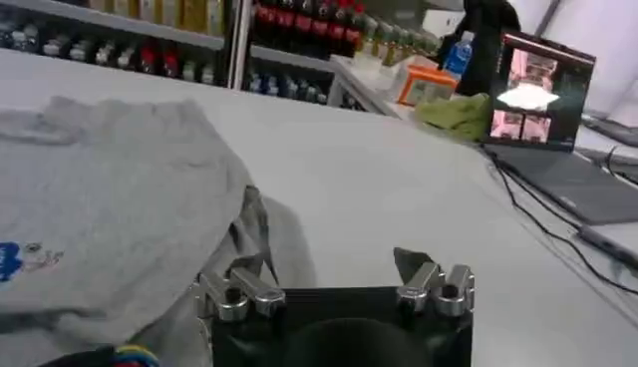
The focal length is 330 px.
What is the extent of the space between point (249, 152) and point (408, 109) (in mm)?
549

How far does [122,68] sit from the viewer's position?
3.878 feet

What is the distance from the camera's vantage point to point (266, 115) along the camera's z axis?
1.806ft

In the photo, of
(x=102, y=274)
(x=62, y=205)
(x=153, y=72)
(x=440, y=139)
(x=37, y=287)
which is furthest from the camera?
(x=153, y=72)

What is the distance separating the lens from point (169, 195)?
1.042 feet

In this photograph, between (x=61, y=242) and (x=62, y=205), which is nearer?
(x=61, y=242)

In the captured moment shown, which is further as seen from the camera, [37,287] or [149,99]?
[149,99]

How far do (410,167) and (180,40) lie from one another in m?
1.039

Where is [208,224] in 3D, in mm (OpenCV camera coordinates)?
(-104, 32, 300)

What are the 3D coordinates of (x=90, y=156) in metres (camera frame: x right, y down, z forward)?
(-0.239, -0.034, 0.335)

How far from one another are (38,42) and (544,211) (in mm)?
1561

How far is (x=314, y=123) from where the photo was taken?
0.579 meters

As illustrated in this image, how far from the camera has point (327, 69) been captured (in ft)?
4.481

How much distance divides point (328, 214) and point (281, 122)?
23.9cm

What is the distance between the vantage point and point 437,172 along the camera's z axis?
55.0cm

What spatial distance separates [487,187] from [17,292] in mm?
584

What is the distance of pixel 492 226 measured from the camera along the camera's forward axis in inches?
17.33

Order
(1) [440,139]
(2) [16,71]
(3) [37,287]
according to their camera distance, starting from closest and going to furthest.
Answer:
(3) [37,287] → (2) [16,71] → (1) [440,139]

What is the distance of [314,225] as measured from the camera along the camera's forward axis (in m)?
0.340

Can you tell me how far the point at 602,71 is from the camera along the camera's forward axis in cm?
258.5

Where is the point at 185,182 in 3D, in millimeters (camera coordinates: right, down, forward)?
(-143, -8, 342)

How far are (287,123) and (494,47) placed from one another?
41.13 inches

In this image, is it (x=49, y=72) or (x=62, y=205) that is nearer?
(x=62, y=205)
